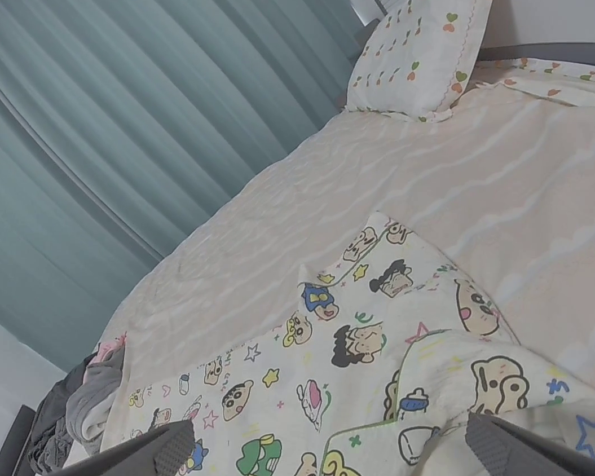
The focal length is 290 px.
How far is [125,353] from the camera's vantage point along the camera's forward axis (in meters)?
0.716

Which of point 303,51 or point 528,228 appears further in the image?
point 303,51

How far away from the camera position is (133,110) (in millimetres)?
1366

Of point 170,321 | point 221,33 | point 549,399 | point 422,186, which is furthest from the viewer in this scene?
point 221,33

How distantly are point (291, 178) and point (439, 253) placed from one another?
2.176 feet

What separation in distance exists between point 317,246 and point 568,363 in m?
0.355

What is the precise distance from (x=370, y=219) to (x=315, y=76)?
52.05 inches

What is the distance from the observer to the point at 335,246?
1.333 ft

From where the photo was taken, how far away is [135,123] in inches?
54.87

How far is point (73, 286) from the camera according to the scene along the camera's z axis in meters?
1.689

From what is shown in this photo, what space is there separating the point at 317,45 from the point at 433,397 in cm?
160.3

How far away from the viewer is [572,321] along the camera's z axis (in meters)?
0.135

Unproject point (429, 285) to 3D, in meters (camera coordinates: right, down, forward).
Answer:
(0.101, 0.035, 0.208)

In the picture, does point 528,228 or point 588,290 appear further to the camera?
point 528,228

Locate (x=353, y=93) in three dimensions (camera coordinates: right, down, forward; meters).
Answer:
(0.186, -0.500, 0.954)

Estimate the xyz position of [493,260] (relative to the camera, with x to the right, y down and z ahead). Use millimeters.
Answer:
(165, 16, 215)

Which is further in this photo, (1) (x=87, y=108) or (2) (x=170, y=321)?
(1) (x=87, y=108)

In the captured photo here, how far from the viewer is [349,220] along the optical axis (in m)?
0.436

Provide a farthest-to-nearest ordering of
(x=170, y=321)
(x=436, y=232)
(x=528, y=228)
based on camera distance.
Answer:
(x=170, y=321)
(x=436, y=232)
(x=528, y=228)

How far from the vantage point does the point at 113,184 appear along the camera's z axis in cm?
150.1

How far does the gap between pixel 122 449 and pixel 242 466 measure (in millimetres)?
226

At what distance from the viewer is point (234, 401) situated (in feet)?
0.965

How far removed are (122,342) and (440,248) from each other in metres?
0.944
